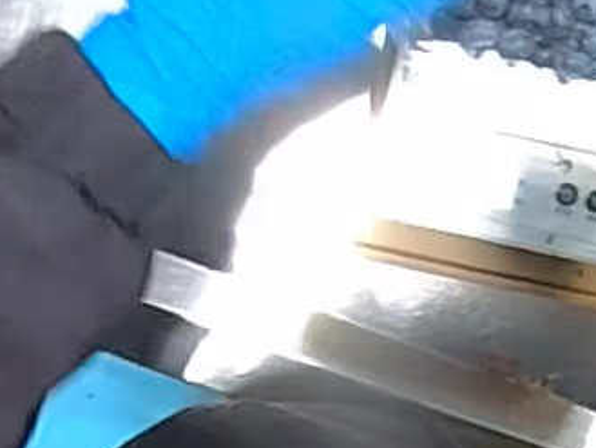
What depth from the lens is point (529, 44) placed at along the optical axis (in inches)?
16.27

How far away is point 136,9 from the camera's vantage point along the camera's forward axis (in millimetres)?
323

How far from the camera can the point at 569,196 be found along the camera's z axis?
0.451m

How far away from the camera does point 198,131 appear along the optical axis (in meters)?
0.326

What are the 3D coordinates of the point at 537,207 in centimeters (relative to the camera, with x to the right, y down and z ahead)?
(10.8, -0.7, 45.3)

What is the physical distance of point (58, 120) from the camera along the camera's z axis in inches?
12.31

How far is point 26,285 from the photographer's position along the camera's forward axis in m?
0.310

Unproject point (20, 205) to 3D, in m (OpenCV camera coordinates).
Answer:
(-0.074, -0.006, 0.303)

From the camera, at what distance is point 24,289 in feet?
1.018

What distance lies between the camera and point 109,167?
0.315 m

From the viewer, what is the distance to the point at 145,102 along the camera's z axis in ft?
1.038
